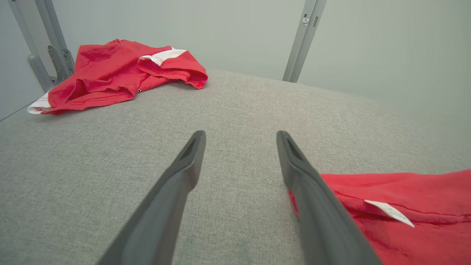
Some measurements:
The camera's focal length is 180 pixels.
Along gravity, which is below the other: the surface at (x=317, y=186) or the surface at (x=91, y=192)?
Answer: The surface at (x=91, y=192).
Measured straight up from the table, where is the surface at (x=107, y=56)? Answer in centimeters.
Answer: ~2.4 cm.
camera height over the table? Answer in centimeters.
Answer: ~18.0 cm.
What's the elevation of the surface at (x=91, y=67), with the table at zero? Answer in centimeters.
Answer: ~1.8 cm.
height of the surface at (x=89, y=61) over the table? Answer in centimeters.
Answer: ~2.1 cm.
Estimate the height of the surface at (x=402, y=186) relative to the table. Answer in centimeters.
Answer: ~1.9 cm.
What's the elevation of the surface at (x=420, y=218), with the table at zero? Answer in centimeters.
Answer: ~2.3 cm.
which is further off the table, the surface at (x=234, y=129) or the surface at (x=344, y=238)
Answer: The surface at (x=344, y=238).
